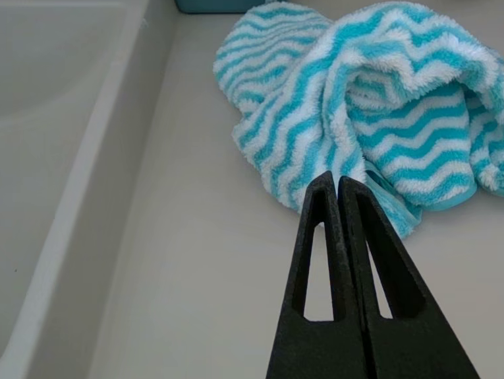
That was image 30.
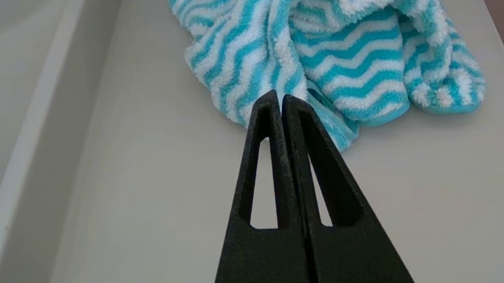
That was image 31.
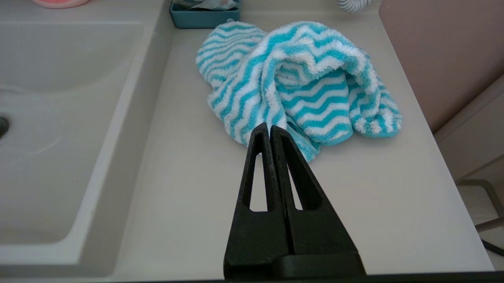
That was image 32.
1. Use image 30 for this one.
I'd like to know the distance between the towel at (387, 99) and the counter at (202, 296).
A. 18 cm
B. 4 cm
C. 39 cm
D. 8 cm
A
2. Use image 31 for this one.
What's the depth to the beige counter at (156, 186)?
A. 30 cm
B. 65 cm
A
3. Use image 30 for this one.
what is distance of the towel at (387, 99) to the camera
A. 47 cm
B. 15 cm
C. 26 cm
C
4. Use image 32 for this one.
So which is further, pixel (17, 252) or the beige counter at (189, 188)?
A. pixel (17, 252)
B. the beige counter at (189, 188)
B
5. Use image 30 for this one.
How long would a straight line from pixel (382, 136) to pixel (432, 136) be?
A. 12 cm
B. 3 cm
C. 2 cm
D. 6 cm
B
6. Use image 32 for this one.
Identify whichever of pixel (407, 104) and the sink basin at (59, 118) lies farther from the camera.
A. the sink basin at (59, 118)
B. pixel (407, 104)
A
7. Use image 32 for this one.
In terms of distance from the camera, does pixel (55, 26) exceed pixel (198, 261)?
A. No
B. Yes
B
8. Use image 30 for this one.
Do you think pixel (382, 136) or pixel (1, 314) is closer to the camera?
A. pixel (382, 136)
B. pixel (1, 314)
A
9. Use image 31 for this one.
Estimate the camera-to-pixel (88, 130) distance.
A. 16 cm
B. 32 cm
B
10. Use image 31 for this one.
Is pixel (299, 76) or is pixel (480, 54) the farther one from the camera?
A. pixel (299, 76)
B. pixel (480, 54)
B
